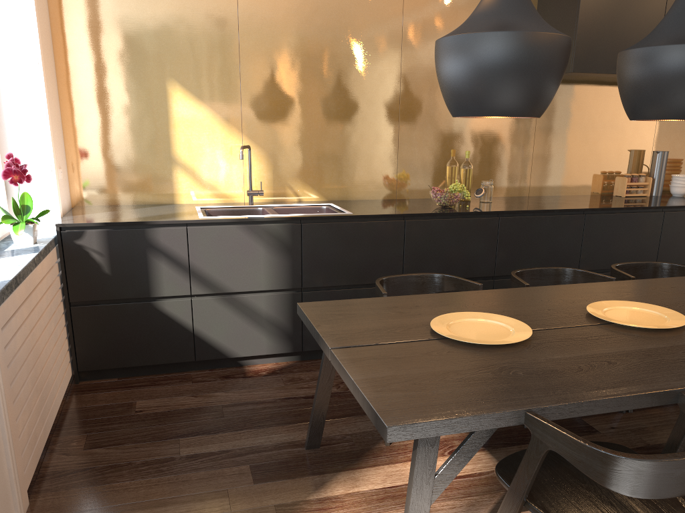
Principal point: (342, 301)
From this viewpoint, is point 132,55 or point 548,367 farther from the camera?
point 132,55

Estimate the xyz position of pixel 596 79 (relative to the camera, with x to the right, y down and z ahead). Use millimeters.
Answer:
(1879, -1643, 4377)

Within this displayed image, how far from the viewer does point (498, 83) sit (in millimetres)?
1710

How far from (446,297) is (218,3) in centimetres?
237

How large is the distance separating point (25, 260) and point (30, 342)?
1.24ft

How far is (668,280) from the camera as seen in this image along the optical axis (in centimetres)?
288

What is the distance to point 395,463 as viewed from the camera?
8.26 ft

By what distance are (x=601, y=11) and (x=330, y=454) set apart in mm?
3229

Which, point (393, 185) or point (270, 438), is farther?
point (393, 185)

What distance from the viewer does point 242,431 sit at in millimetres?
2776

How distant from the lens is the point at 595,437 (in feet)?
9.05

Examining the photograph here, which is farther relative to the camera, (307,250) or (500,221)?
(500,221)

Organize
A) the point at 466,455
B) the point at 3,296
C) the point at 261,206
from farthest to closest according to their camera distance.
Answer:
the point at 261,206, the point at 3,296, the point at 466,455

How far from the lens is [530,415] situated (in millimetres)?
1525

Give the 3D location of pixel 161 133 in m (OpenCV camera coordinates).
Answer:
(-1.12, -1.04, 3.67)

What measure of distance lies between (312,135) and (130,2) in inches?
51.4

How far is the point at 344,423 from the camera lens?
9.37ft

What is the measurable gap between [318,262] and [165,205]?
3.57 ft

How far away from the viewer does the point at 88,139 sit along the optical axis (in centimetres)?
357

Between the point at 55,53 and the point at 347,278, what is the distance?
212cm

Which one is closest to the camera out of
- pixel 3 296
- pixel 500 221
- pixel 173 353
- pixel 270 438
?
pixel 3 296

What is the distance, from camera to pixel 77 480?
2375mm

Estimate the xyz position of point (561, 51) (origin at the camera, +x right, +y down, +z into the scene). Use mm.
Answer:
(633, -721, 1709)
